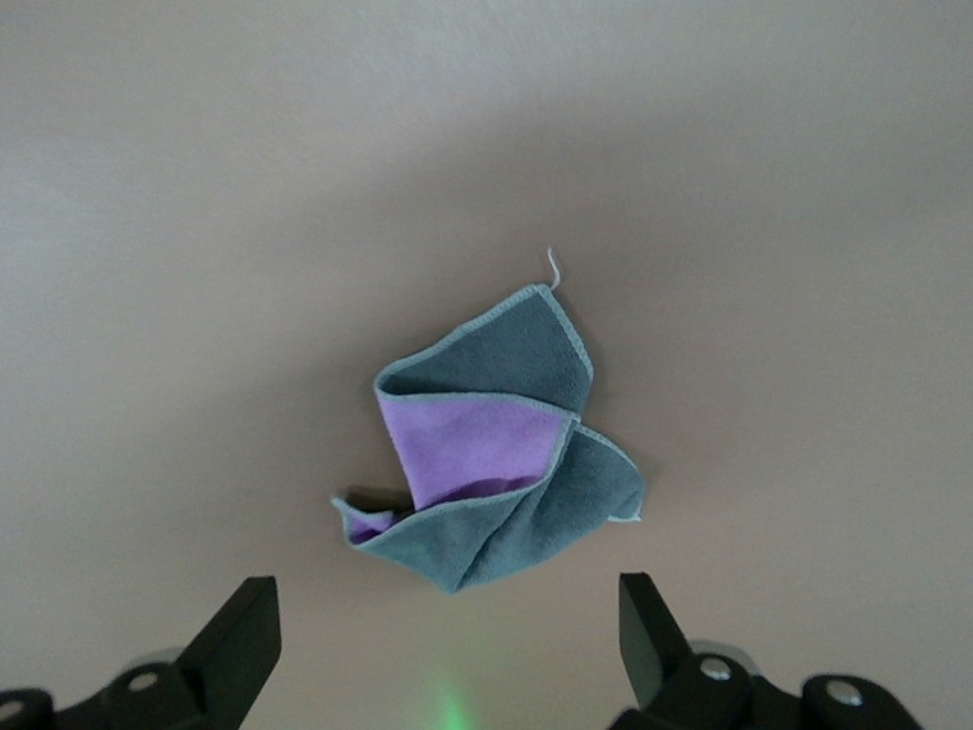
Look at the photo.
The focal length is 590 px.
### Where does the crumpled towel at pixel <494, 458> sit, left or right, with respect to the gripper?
right

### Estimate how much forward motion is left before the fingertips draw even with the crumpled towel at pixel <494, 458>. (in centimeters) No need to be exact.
about 19 centimeters

